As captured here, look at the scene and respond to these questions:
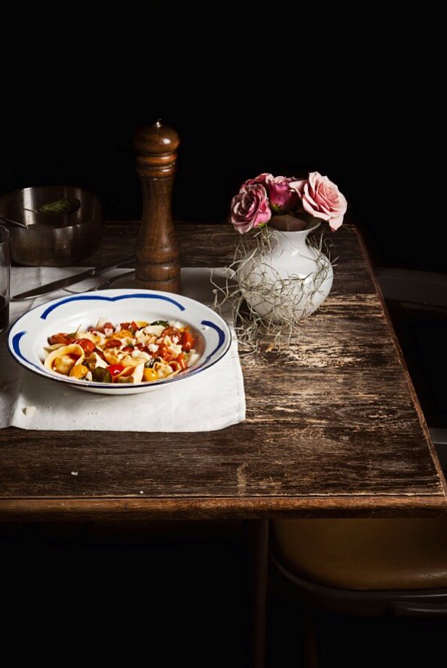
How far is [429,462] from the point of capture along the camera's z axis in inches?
53.0

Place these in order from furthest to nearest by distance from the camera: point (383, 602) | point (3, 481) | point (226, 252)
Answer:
point (226, 252)
point (383, 602)
point (3, 481)

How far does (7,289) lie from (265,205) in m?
0.47

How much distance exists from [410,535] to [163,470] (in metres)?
0.63

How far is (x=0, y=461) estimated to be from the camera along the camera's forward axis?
52.7 inches

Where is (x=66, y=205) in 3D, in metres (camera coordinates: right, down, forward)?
(-0.33, -0.27, 2.03)

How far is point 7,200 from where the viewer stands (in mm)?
2021

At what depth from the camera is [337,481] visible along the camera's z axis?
130 cm

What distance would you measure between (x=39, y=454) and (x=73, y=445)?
0.05 m

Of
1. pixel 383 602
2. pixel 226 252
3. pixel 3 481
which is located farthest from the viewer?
pixel 226 252

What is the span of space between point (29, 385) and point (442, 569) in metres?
0.77

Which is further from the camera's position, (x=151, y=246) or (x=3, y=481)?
(x=151, y=246)

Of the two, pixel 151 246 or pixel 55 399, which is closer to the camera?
pixel 55 399

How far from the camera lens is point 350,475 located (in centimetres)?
131

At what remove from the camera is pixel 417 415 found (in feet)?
4.79

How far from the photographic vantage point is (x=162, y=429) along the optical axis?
141 centimetres

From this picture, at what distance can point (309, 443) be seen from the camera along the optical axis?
1382 millimetres

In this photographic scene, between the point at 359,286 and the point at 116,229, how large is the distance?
0.60 m

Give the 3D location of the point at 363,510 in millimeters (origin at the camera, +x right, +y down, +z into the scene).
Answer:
(183, 232, 1263)

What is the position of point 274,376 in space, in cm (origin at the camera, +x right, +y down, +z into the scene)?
(8, 7, 156)

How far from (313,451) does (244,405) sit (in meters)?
0.14

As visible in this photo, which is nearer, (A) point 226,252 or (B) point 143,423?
(B) point 143,423

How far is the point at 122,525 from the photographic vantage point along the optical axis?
2.61 m
